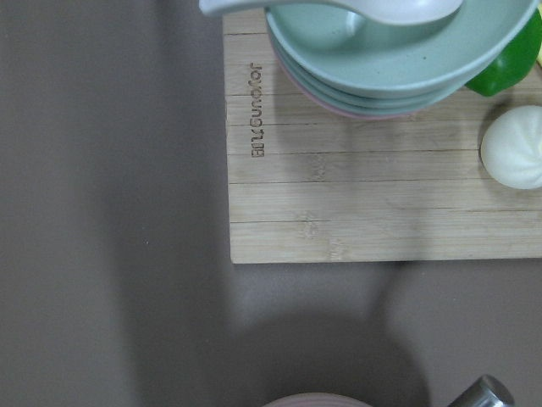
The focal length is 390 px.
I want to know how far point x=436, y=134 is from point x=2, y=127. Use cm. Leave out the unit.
35.0
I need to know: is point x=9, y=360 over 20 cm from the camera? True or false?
True
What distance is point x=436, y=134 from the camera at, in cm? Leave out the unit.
30.5
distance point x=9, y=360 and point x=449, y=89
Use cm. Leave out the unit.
40.0
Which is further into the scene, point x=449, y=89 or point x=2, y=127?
point x=2, y=127
